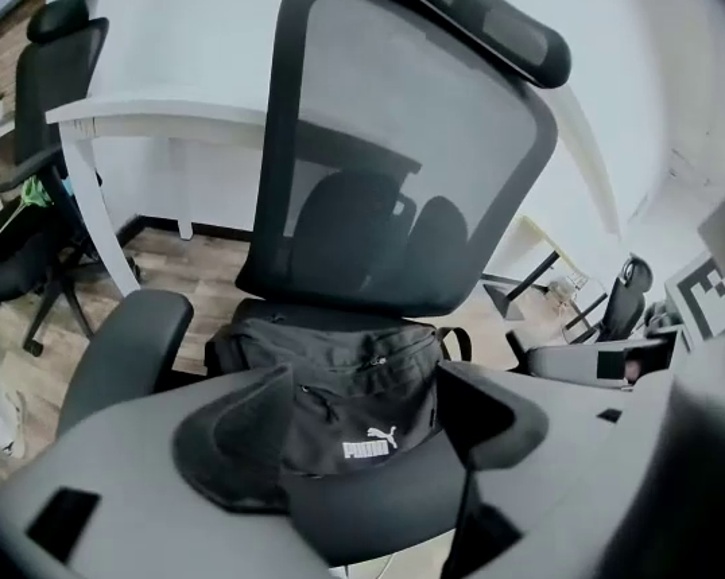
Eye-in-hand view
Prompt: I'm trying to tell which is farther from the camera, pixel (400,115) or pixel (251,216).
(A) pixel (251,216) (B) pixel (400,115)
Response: A

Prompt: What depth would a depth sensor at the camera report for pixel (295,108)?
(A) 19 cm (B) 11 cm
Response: A

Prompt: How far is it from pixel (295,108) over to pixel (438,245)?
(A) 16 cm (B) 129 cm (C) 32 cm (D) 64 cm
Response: C

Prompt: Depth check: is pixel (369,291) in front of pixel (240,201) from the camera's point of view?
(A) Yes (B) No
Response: A

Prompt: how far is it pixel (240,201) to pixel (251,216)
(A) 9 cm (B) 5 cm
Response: A

